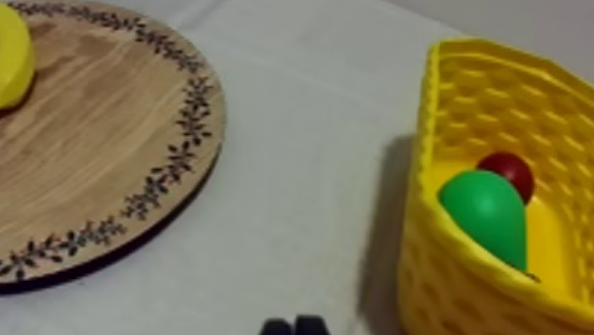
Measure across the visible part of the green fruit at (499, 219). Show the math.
Physical size ~ 6.2 cm
Edge pixels: (456, 176), (526, 246)
Size in the image = sqrt((526 - 456)**2 + (246 - 176)**2) = 99 px
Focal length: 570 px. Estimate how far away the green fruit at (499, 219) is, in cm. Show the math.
Depth = focal length * physical size / size in the image = 570 * 6.2 / 99 = 35.7 cm
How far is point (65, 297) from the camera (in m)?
0.281
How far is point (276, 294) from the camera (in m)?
0.317
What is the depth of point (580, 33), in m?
0.566
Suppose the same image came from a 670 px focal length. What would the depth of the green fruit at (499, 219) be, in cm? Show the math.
Depth = focal length * physical size / size in the image = 670 * 6.2 / 99 = 42.0 cm
